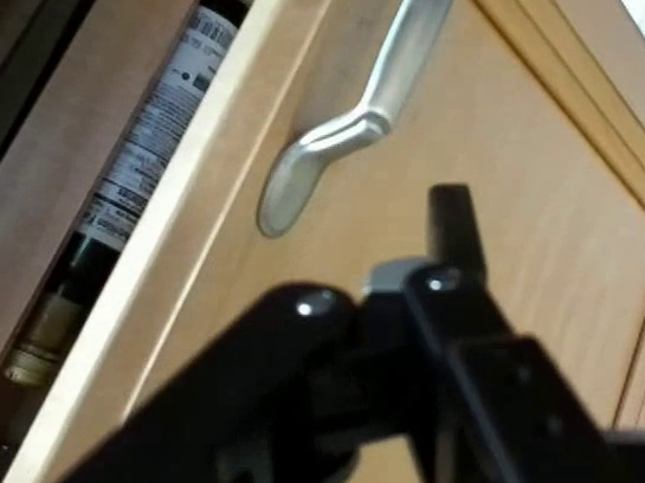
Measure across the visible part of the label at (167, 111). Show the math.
Actual size ≈ 14.0 cm
Edges: (98, 241), (219, 16)
Apparent size = √((219 - 98)² + (241 - 16)²) = 255 px
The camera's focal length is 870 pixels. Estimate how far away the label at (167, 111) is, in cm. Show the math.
Distance from the camera = focal length · actual size / apparent size = 870 · 14.0 / 255 = 47.8 cm
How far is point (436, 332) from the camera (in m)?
0.112
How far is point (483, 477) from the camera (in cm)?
8.7
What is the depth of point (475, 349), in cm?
10.3
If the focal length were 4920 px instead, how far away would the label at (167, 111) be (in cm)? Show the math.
Distance from the camera = focal length · actual size / apparent size = 4920 · 14.0 / 255 = 270.1 cm
